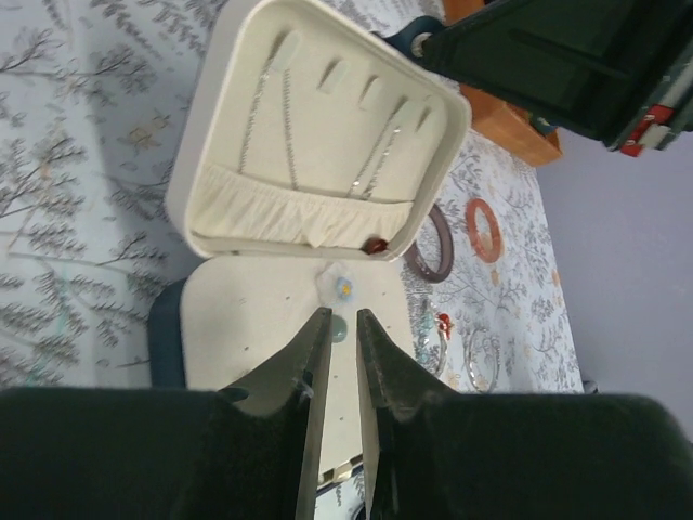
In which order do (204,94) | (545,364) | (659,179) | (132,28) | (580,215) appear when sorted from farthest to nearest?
1. (580,215)
2. (659,179)
3. (545,364)
4. (132,28)
5. (204,94)

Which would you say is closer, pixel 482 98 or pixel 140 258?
pixel 140 258

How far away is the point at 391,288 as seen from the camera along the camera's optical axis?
26.3 centimetres

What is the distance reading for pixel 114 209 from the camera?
180mm

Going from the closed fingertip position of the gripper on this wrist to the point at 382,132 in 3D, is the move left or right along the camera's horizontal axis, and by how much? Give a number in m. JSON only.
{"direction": "right", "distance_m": 0.022}

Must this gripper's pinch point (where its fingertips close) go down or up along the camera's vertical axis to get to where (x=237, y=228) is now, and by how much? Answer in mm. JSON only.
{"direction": "up", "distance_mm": 36}

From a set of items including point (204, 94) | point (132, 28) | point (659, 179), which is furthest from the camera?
point (659, 179)

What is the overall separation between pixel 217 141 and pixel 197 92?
0.065 feet

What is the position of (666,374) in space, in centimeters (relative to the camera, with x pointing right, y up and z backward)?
(51.2, -17.5, -67.0)

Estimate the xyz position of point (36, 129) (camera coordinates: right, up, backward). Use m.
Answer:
(-0.123, 0.054, -0.164)

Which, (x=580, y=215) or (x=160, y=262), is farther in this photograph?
(x=580, y=215)

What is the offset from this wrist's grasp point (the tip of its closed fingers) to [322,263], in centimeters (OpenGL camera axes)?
(-1.0, 1.9, -7.4)

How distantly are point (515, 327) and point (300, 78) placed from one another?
0.424m

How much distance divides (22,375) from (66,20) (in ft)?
0.491

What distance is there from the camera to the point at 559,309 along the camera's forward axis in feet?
2.150

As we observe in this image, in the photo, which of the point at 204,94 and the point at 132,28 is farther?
the point at 132,28

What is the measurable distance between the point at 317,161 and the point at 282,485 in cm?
16.7

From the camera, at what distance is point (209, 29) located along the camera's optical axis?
239mm

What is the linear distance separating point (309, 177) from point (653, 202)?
0.684 metres

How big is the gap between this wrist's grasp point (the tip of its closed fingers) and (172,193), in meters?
0.079

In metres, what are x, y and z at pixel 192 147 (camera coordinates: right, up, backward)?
(-0.057, 0.042, -0.151)

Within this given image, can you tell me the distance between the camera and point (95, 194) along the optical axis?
17.6 centimetres

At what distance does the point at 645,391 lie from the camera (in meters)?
0.689

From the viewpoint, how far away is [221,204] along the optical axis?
0.179m

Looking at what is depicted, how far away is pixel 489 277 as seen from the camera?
1.552ft

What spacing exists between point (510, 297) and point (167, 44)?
43.8 centimetres

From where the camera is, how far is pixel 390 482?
0.199 feet
